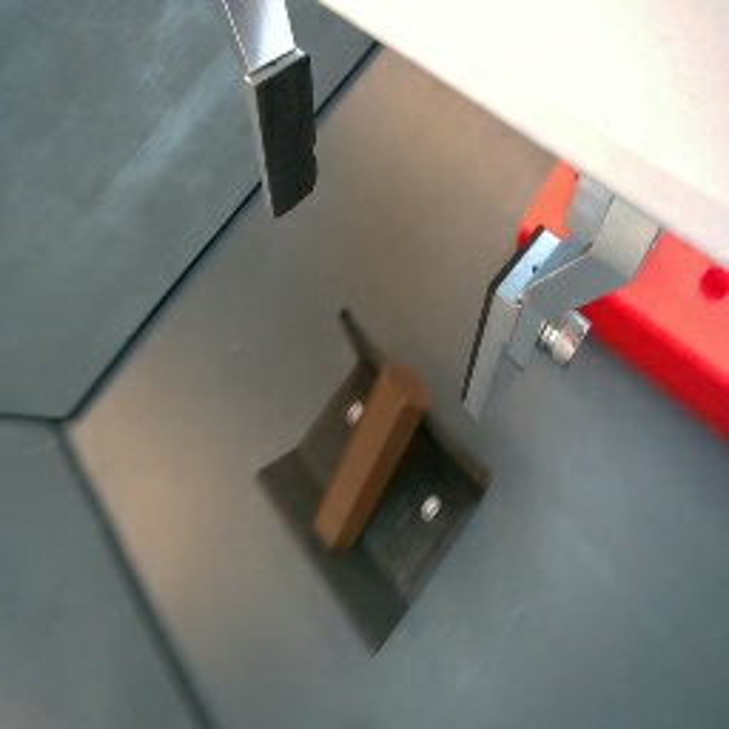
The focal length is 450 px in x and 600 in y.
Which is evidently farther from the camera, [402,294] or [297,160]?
[402,294]

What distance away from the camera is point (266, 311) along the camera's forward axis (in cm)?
38.3

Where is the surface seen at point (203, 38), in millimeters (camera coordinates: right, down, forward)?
(-131, -210, 377)

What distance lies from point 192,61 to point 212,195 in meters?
0.08

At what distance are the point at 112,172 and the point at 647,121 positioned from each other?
40.7 cm

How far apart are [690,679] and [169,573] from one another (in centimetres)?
35.6

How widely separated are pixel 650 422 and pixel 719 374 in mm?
53

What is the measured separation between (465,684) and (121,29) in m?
0.45

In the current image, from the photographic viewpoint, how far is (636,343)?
292 millimetres

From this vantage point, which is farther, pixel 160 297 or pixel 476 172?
pixel 160 297

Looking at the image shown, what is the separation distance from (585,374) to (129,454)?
0.37 metres

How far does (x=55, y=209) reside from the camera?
364 millimetres

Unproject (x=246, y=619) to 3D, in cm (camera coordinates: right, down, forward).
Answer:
(-8.1, 14.1, 32.5)

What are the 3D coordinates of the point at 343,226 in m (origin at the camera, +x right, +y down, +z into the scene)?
(-0.011, -0.090, 0.388)

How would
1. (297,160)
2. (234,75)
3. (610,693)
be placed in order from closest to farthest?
(297,160) < (610,693) < (234,75)

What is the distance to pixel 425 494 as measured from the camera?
1.030 feet

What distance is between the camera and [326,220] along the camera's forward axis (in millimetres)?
393

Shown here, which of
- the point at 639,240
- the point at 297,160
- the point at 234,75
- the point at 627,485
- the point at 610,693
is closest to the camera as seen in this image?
the point at 639,240

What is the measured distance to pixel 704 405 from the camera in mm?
283

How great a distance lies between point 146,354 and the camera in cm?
39.8

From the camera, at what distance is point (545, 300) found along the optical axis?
0.337 ft

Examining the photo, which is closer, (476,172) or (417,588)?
(417,588)

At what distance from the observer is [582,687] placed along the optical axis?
273mm
